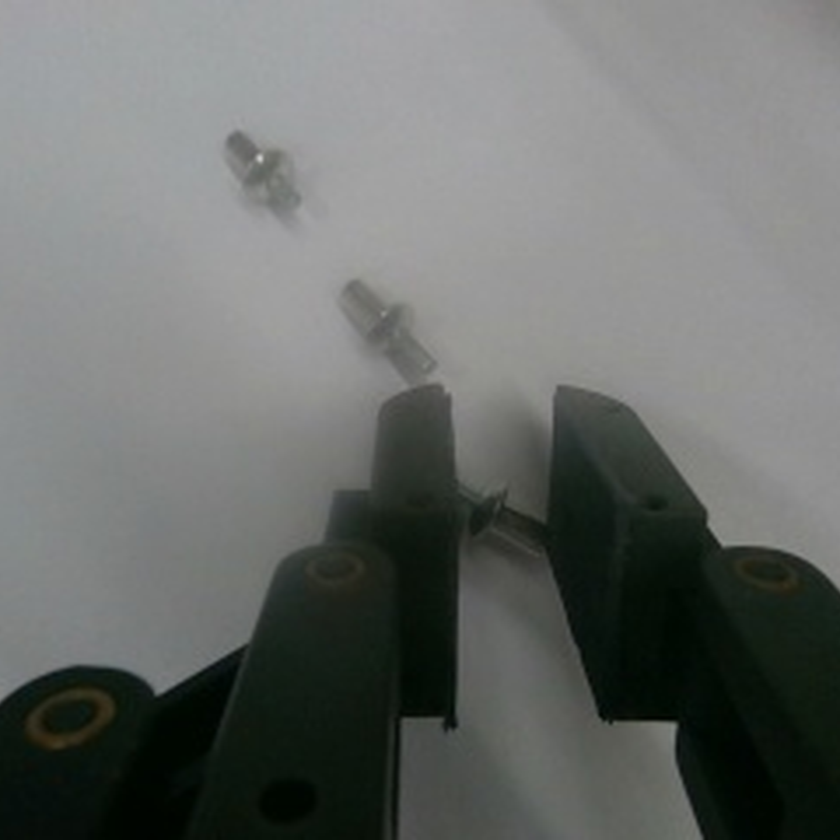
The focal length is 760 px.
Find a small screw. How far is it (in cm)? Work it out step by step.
Pixel: (383, 323)
Opposite edges: (347, 286), (431, 370)
Apparent size = √((431 - 347)² + (370 - 286)²) = 119 px
Physical size ≈ 1.8 cm
Depth = focal length × physical size / apparent size = 760 × 1.8 / 119 = 11.5 cm
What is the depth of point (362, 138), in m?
0.124
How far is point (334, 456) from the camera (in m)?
0.116
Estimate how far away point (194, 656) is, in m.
0.112
